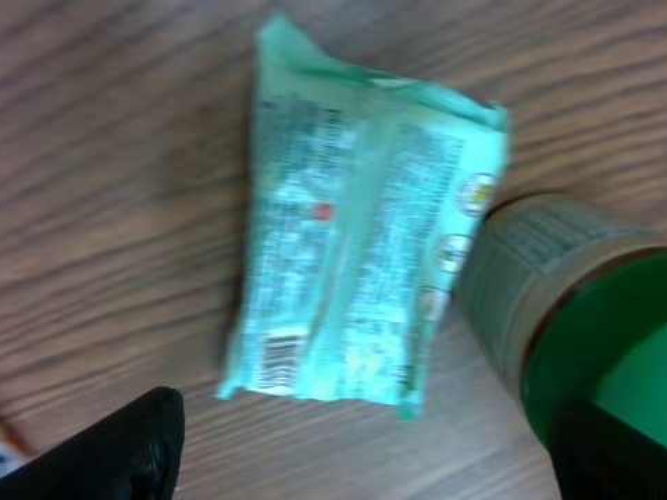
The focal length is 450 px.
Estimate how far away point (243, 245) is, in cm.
15.7
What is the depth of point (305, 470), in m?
0.20
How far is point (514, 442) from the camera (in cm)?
20.9
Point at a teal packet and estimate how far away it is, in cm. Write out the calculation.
Location: (381, 147)
Opposite edges: (251, 206), (474, 231)
Span in the image = sqrt((474 - 251)**2 + (231 - 206)**2) = 224 px
Actual span ~ 6.5 cm
Depth = focal length * actual span / span in the image = 450 * 6.5 / 224 = 13.1 cm
